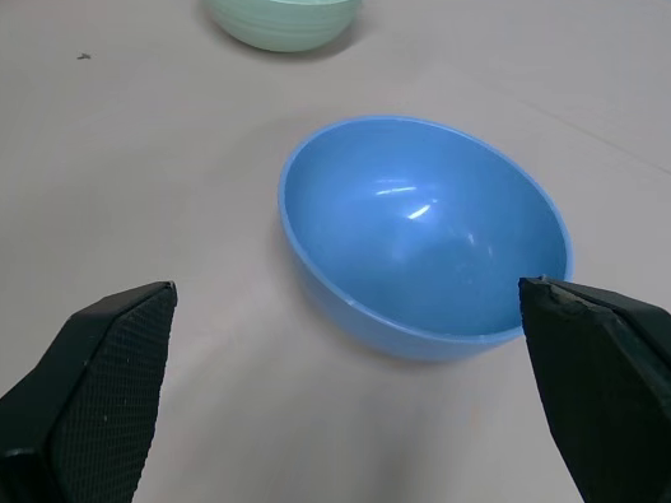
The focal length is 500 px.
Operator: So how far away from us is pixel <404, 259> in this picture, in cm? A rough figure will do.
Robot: 26 cm
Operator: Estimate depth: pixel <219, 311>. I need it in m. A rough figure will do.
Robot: 0.23 m
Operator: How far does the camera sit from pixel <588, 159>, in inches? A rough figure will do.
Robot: 14 in
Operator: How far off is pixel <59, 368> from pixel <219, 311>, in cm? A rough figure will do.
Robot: 17 cm
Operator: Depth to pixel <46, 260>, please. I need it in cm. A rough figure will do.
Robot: 23 cm
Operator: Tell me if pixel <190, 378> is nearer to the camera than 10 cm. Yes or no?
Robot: No
